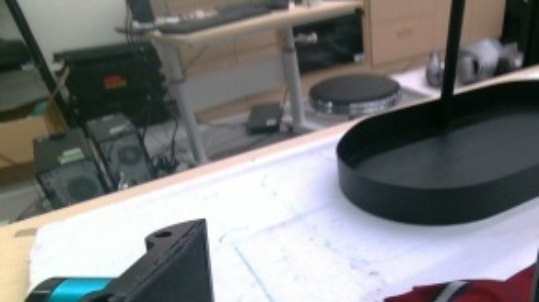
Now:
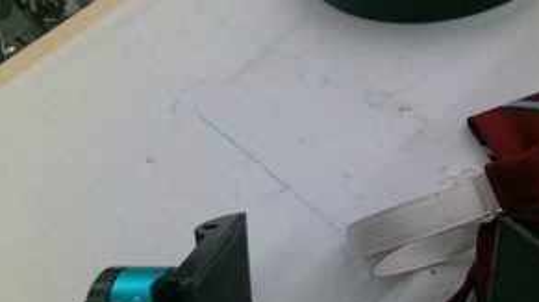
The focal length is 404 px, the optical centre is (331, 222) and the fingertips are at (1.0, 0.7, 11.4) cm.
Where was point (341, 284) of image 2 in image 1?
out of view
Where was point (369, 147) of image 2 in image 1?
[341, 292]
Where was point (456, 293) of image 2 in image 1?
out of view
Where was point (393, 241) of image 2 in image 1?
out of view
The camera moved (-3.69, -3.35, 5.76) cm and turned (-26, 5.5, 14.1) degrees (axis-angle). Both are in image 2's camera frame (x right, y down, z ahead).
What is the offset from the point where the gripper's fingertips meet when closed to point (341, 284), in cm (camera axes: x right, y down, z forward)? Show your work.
In image 1: out of view, so can't triangulate
Depth by eye ≈ 14.6 cm
Right of the camera = (x - centre x) × depth / focal length = (341 - 331) × 14.6 / 404 = 0.4 cm
Down from the camera = (y - centre y) × depth / focal length = (284 - 222) × 14.6 / 404 = 2.2 cm
Offset = (right, down, depth) - fingertips = (0.4, 2.2, 14.6) - (1.0, 0.7, 11.4) = (-0.6, 1.5, 3.2) cm
Between the fingers? no
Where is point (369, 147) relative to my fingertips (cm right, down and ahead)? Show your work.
In image 1: (341, 292)
Lens distortion: small
Corrected for the turn = (341, 292) rotated by (26, -5.5, -14.1) degrees = (296, 107)
Disparity in x = 296 - 369 = -73 px
Pixels from centre = 296 - 331 = -35 px
Depth = (focal length × move right - pixels from centre × move ahead) / disparity = (404 × (-3.69) - (-35) × 5.76) / (-73) = (-1490.76 - (-201.6)) / (-73) = -1289.16 / (-73) = 17.7 cm
Right of the camera = (x - centre x) × depth / focal length = (369 - 331) × 17.7 / 404 = 1.7 cm
Down from the camera = (y - centre y) × depth / focal length = (147 - 222) × 17.7 / 404 = -3.3 cm
Offset = (right, down, depth) - fingertips = (1.7, -3.3, 17.7) - (1.0, 0.7, 11.4) = (0.7, -4.0, 6.3) cm
Between the fingers? no
